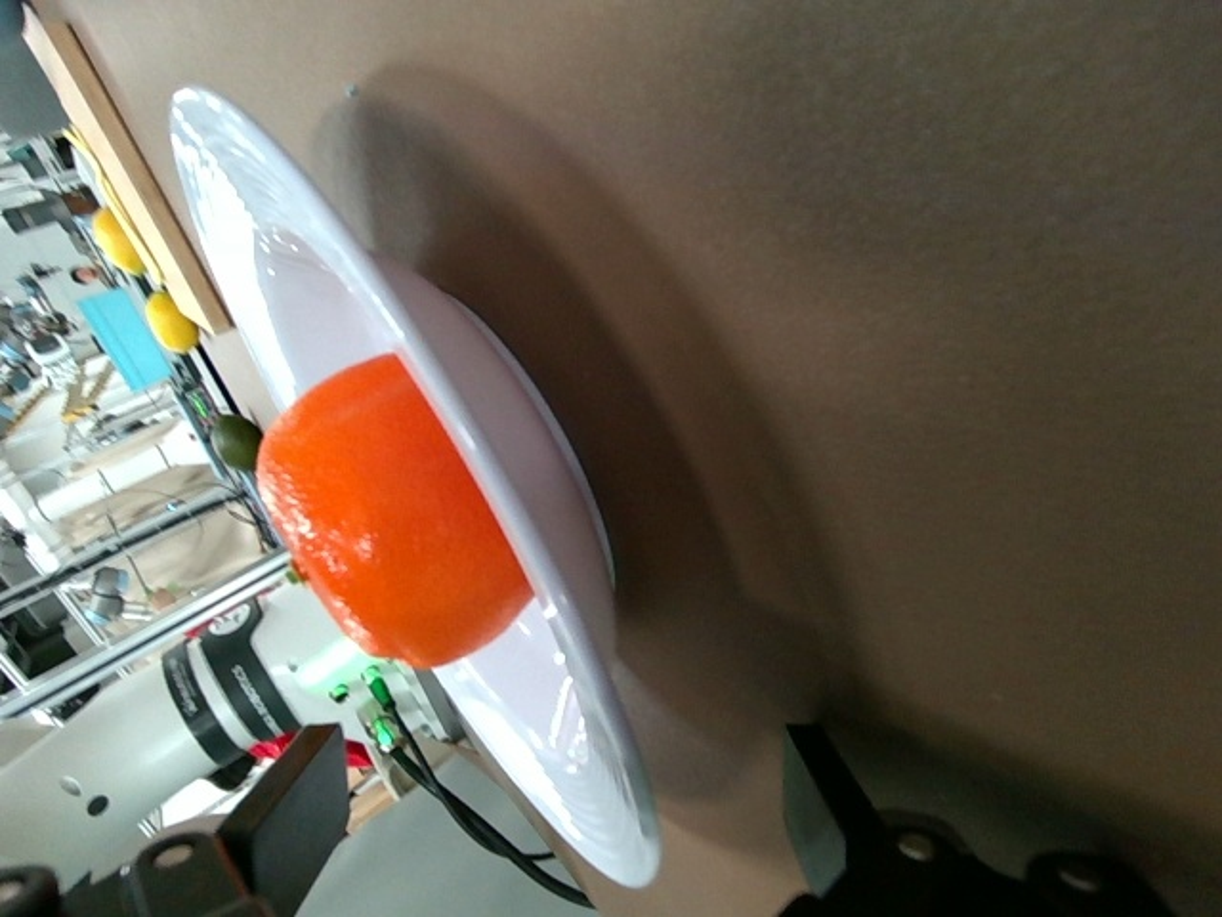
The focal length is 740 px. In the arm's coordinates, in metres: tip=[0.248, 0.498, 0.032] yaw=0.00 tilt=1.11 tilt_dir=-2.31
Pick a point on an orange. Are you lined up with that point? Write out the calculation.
Orange: at (379, 511)
Going straight down, the gripper lands at: (672, 653)
Offset right in the image ≈ -0.044 m
Offset up in the image ≈ 0.044 m
Image right, in the arm's axes = (cos(yaw), sin(yaw)) = (cos(0.00), sin(0.00)) = (1.000, 0.000)
Image up, in the arm's axes = (-sin(yaw), cos(yaw)) = (0.000, 1.000)
Move = offset right · image right + offset up · image up = -0.044 · (1.000, 0.000) + 0.044 · (0.000, 1.000) = (-0.044, 0.044) m
Goal = tip + move = (0.248, 0.498) + (-0.044, 0.044) = (0.204, 0.542) m
Distance to move = √((-0.044)² + 0.044²) = 0.062 m
Lined up (within 0.02 m)? 0.062 ≥ 0.02, so no
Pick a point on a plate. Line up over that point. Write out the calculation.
Plate: at (316, 306)
Going straight down, the gripper lands at: (672, 653)
Offset right in the image ≈ -0.137 m
Offset up in the image ≈ 0.032 m
Image right, in the arm's axes = (cos(yaw), sin(yaw)) = (cos(0.00), sin(0.00)) = (1.000, 0.000)
Image up, in the arm's axes = (-sin(yaw), cos(yaw)) = (0.000, 1.000)
Move = offset right · image right + offset up · image up = -0.137 · (1.000, 0.000) + 0.032 · (0.000, 1.000) = (-0.137, 0.032) m
Goal = tip + move = (0.248, 0.498) + (-0.137, 0.032) = (0.111, 0.530) m
Distance to move = √((-0.137)² + 0.032²) = 0.141 m
Lined up before the move (within 0.02 m)? 0.141 ≥ 0.02, so no
